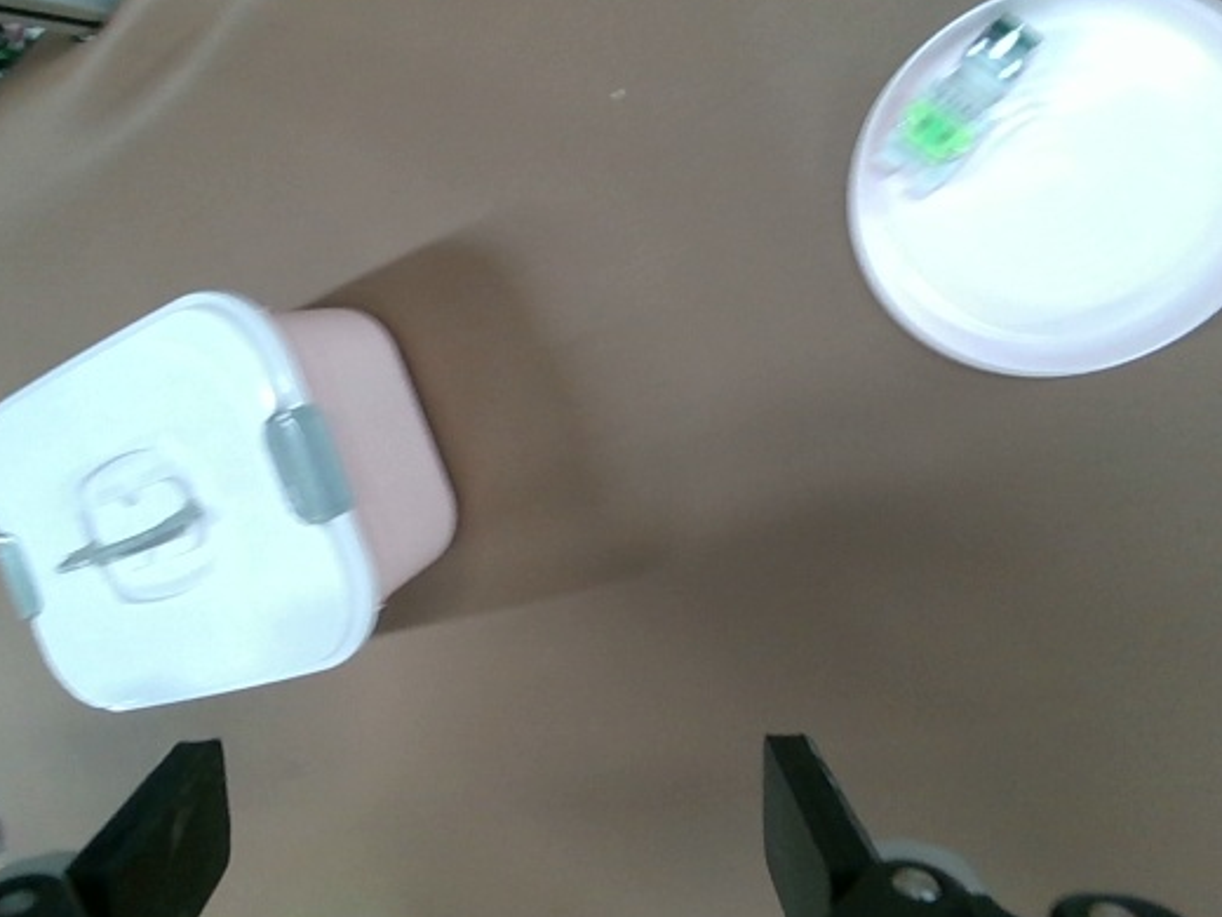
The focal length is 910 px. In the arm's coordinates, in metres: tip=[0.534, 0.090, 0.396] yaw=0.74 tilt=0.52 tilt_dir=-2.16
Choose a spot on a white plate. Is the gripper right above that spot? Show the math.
White plate: at (1126, 193)
Going straight down, the gripper lands at: (880, 378)
Offset right in the image: about 0.107 m
Offset up in the image: about 0.098 m
Image right, in the arm's axes = (cos(yaw), sin(yaw)) = (cos(0.74), sin(0.74)) = (0.738, 0.674)
Image up, in the arm's axes = (-sin(yaw), cos(yaw)) = (-0.674, 0.738)
Move = offset right * image right + offset up * image up = 0.107 * (0.738, 0.674) + 0.098 * (-0.674, 0.738) = (0.013, 0.144) m
Goal = tip + move = (0.534, 0.090) + (0.013, 0.144) = (0.547, 0.234) m
Length of the move = sqrt(0.013^2 + 0.144^2) = 0.145 m
Lined up (within 0.02 m)? 0.145 >= 0.02, so no
